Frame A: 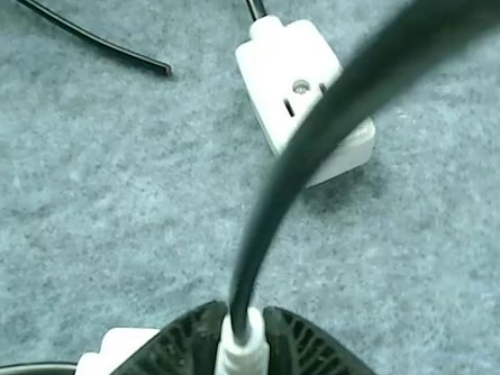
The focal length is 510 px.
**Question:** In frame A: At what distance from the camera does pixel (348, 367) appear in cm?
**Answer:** 9.7 cm.

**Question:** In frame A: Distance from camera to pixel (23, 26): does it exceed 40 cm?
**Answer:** Nope.

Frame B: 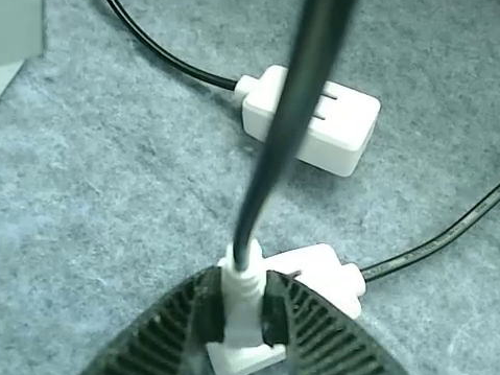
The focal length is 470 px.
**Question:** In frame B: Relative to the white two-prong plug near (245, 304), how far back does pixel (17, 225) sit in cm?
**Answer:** 5.4 cm.

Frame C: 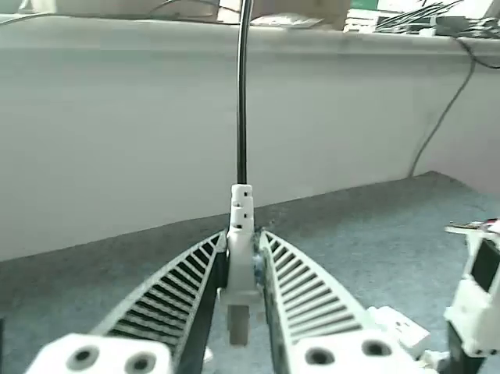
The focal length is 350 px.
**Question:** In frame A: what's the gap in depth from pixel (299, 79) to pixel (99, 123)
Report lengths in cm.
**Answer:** 2.4 cm.

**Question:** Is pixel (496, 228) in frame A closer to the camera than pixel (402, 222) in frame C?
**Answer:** Yep.

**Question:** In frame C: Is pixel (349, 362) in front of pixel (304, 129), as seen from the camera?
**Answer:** Yep.

